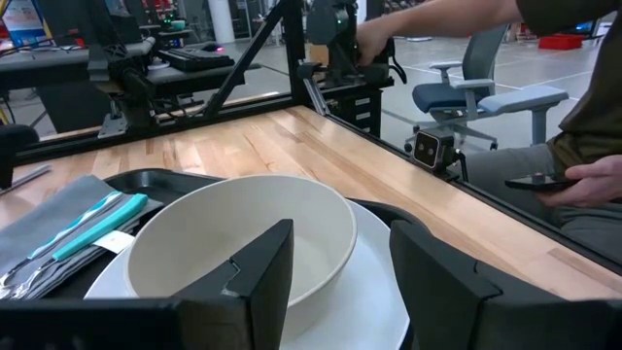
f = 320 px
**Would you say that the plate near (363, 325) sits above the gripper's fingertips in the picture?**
no

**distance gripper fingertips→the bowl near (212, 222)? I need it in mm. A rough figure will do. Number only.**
236

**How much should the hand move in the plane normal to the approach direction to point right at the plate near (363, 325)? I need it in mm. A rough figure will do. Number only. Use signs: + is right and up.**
(28, -134)

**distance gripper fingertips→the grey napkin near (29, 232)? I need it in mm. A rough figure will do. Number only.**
434

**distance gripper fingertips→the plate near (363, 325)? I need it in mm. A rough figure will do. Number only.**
165

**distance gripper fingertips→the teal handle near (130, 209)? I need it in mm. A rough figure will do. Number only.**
351

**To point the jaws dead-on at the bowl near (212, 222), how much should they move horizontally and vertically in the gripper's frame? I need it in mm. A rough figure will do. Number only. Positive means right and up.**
(-112, -94)

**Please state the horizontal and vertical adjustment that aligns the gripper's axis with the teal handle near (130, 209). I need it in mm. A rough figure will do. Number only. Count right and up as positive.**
(-230, -108)

